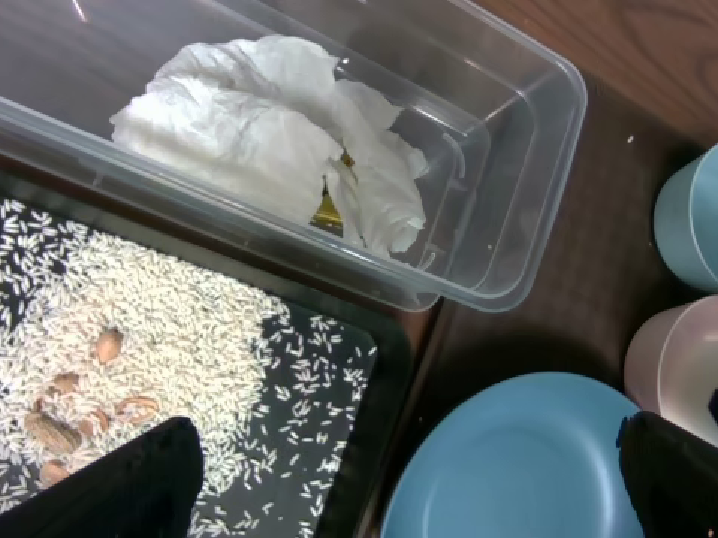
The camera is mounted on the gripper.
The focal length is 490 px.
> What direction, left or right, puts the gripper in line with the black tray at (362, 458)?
left
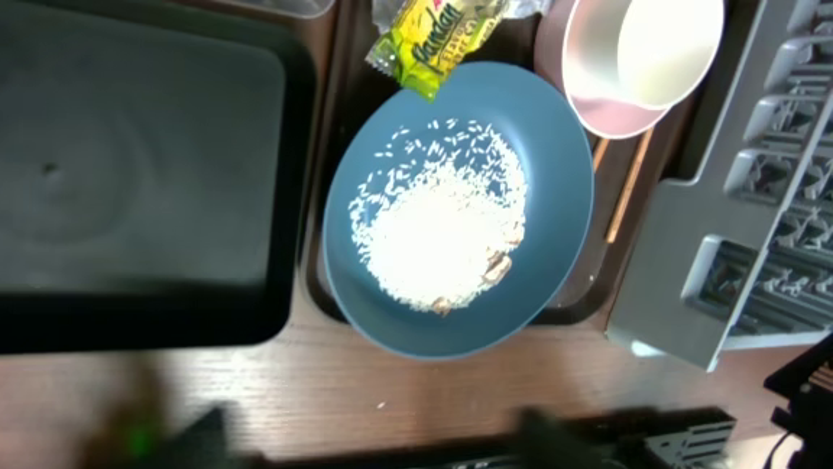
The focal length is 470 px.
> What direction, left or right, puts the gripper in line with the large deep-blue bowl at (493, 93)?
right
